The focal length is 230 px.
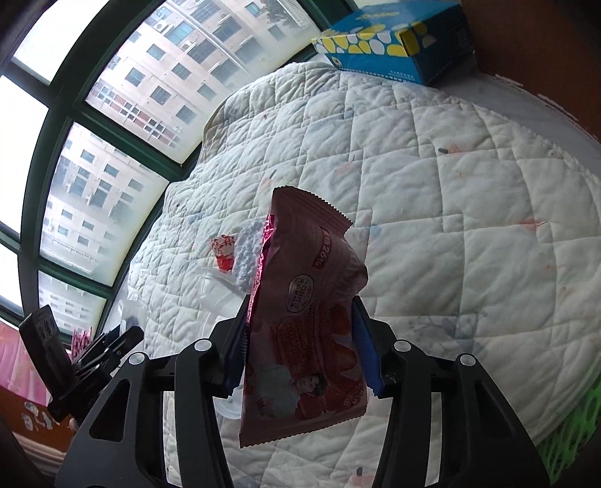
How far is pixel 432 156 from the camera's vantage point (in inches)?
6.93

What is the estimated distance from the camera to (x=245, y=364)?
0.285 ft

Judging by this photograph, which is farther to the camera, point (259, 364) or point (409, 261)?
point (409, 261)

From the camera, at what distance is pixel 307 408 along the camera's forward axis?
0.095 metres

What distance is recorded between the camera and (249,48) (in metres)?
0.430

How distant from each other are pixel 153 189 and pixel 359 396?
717 millimetres

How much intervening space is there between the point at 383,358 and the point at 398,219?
0.428 feet

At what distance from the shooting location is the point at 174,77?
1.315 ft

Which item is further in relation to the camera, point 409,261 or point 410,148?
point 410,148

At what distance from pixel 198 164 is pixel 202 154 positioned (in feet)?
0.094

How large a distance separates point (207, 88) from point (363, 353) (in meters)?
0.646

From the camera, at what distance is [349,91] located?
28.3cm

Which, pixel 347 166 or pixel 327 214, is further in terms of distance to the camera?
pixel 347 166

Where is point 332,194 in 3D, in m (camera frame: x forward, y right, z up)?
(0.228, 0.030, 0.049)

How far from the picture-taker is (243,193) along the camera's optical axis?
330 mm

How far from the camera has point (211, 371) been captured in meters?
0.067

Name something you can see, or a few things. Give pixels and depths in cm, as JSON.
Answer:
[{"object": "wrapper", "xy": [306, 330], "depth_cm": 10.6}, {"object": "quilt", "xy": [469, 195], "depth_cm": 14.5}]

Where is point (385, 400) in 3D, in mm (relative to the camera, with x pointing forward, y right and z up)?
(127, 58, -111)
